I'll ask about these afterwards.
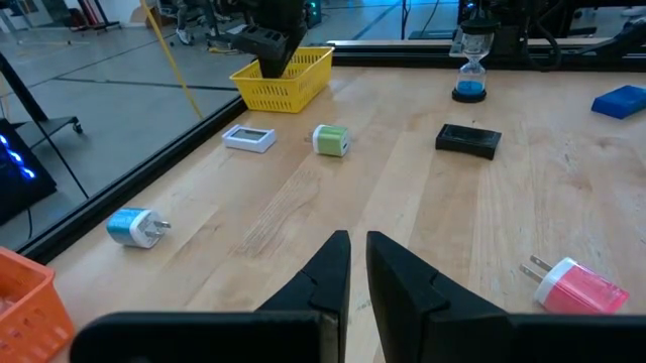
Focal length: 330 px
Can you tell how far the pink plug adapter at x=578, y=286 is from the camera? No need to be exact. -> 19 cm.
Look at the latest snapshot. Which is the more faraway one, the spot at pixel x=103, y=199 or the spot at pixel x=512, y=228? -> The spot at pixel x=103, y=199.
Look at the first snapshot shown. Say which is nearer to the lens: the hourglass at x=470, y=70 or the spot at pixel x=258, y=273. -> The spot at pixel x=258, y=273.
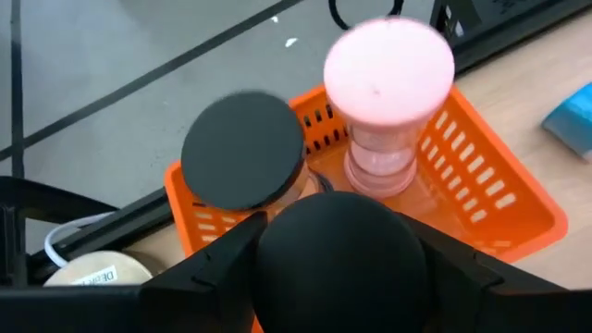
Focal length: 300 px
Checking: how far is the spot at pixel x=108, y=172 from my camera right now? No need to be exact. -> 133 cm.
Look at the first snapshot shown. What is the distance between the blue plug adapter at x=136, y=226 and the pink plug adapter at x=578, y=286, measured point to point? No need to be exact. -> 32 cm.
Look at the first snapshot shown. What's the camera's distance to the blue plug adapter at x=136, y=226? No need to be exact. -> 28 cm.
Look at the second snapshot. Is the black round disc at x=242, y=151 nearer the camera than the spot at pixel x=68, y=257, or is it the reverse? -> The black round disc at x=242, y=151.
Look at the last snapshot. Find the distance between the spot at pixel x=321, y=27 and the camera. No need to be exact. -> 134 cm.
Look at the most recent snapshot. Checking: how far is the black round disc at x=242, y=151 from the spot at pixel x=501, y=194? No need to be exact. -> 12 cm.
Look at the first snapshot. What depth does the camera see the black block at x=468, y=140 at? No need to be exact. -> 35 cm.
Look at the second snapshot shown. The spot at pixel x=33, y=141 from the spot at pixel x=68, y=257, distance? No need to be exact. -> 179 cm.
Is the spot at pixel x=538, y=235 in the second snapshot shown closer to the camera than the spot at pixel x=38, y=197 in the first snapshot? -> Yes.
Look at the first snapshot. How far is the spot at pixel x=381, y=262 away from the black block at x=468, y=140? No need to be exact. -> 30 cm.
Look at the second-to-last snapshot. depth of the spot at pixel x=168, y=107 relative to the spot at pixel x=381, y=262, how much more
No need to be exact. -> 275 cm.
